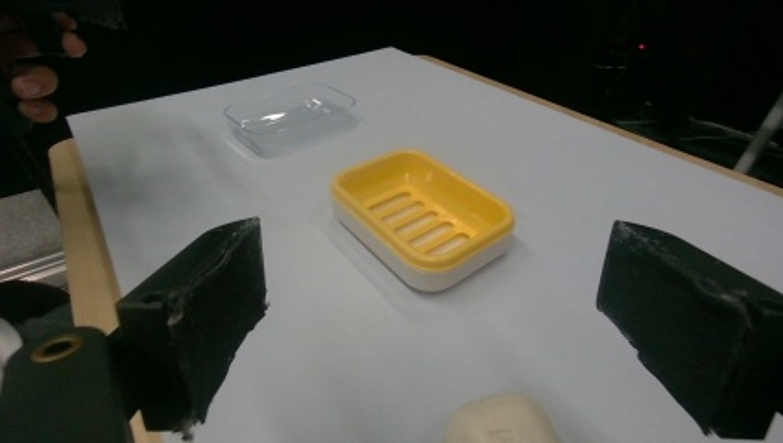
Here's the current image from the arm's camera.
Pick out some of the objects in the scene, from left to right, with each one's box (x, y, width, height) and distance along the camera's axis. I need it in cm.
1. clear plastic tray: [223, 83, 133, 74], 48.0 cm
2. yellow soap dish: [331, 150, 184, 142], 31.9 cm

